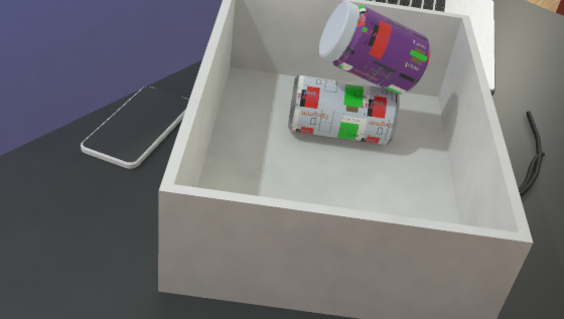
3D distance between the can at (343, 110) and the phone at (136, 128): 9.2 in
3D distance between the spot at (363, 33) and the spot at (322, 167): 6.1 in
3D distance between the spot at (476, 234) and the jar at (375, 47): 10.4 in
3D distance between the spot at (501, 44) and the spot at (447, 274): 23.7 in
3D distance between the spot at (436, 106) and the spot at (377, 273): 15.2 in
